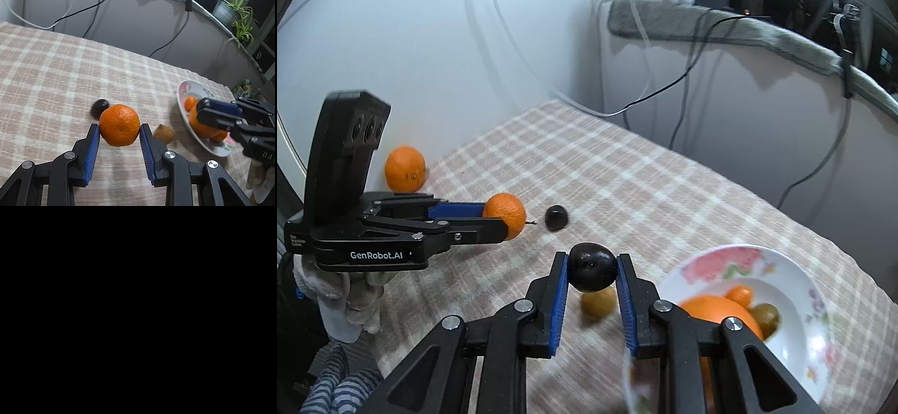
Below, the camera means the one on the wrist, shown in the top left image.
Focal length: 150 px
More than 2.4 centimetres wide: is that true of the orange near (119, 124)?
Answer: Yep
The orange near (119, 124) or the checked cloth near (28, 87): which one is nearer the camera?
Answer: The orange
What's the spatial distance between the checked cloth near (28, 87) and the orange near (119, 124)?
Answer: Roughly 13.9 centimetres
